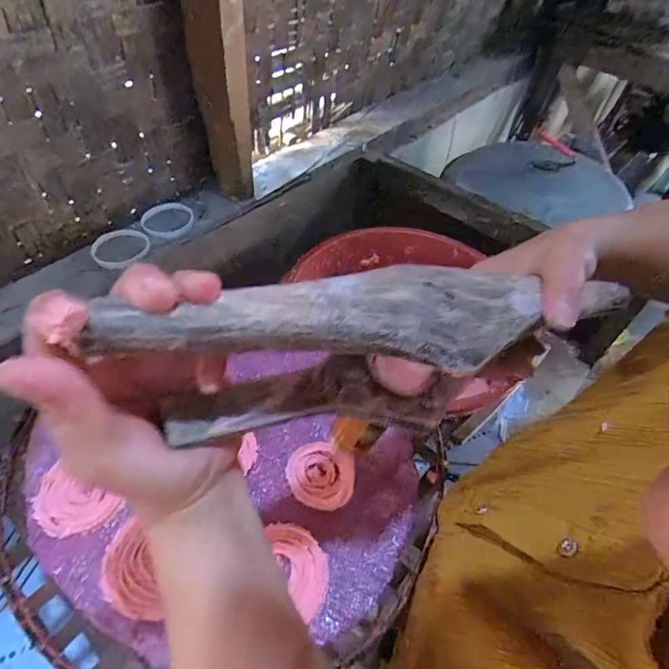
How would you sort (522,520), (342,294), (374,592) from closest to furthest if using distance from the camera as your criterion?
(342,294), (522,520), (374,592)

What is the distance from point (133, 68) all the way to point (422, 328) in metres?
0.66

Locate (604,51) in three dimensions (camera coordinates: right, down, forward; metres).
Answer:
(0.839, -0.879, 1.339)

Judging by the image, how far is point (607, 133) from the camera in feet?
7.32

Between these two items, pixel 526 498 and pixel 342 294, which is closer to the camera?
pixel 342 294

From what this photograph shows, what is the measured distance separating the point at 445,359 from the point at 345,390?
6.0 cm

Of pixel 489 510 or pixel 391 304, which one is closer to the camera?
pixel 391 304

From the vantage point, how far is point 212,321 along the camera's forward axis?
0.17 meters

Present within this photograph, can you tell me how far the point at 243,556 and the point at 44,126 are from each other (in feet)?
2.09

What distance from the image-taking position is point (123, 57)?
609 millimetres

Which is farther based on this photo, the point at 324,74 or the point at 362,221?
the point at 324,74

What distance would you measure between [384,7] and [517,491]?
3.572 ft

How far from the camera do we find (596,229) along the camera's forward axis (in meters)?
0.30

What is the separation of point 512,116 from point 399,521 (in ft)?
5.53

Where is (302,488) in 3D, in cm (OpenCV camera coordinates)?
(-2.9, 13.7, 38.2)

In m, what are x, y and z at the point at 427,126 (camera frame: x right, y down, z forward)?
(0.255, -0.568, 1.178)

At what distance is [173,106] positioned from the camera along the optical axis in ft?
2.29

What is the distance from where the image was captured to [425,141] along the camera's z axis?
122.5 cm

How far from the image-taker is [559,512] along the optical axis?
0.28 metres

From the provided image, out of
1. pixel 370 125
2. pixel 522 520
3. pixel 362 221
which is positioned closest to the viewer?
pixel 522 520

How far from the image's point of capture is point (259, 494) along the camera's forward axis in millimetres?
379

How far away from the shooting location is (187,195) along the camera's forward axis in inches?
31.55

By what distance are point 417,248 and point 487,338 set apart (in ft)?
1.82
